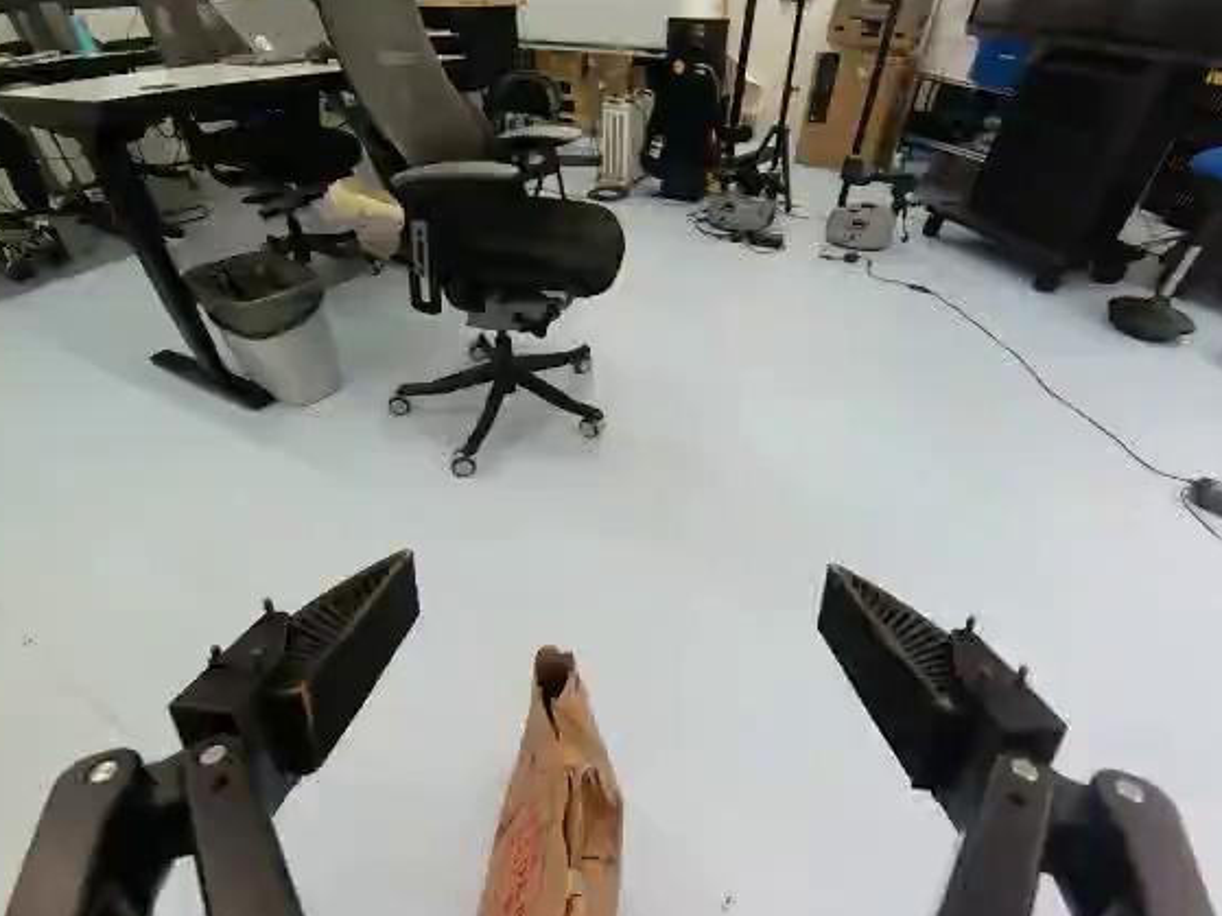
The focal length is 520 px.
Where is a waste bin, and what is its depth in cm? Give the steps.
Pixel: (272, 348)
Opposite edges: (236, 256), (327, 395)
Size in the image = sqrt((327 - 236)**2 + (395 - 256)**2) = 166 px
Physical size ~ 49.8 cm
Distance = focal length * physical size / size in the image = 520 * 49.8 / 166 = 156.0 cm
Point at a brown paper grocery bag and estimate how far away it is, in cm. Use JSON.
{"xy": [547, 906], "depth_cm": 55.0}
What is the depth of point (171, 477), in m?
1.44
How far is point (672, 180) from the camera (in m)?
3.52
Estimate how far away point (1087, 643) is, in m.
1.09
